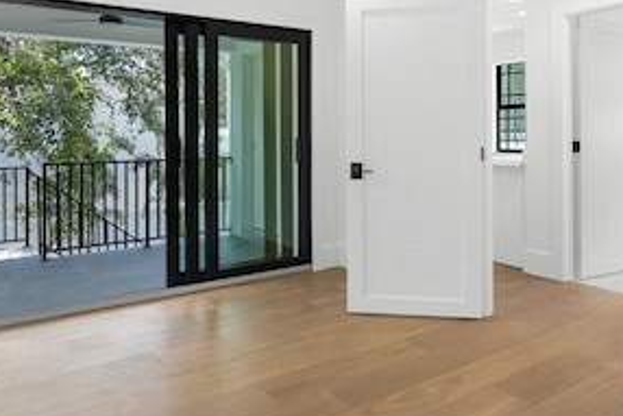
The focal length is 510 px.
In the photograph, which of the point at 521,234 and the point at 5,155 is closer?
the point at 521,234

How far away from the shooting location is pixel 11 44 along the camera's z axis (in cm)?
600

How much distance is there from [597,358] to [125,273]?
3.49 m

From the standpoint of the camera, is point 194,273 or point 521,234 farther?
point 521,234

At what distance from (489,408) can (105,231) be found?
4789mm

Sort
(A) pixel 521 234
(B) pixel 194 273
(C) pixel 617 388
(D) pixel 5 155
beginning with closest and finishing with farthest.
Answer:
(C) pixel 617 388 < (B) pixel 194 273 < (A) pixel 521 234 < (D) pixel 5 155

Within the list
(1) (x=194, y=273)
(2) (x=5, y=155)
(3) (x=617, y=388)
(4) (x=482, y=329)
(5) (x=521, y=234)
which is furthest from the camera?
(2) (x=5, y=155)

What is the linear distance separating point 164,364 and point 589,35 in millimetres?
4049

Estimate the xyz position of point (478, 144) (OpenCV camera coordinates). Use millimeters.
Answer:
(1055, -441, 3416)

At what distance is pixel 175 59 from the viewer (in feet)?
12.2

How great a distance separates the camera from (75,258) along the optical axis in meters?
5.07

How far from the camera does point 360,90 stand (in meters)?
3.46

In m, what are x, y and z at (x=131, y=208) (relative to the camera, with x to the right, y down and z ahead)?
(-2.23, -0.04, 6.13)

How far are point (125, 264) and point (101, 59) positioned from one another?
3295mm

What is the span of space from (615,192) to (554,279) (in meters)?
0.96

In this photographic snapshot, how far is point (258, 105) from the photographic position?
4412 mm

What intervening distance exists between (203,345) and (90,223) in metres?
3.61

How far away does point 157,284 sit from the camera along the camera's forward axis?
13.6 feet

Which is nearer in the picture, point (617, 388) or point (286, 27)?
point (617, 388)

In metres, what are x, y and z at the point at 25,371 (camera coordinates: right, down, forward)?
(-1.48, 0.81, 2.62)

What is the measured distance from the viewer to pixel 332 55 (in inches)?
176

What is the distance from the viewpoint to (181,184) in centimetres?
385

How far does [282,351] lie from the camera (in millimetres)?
2940
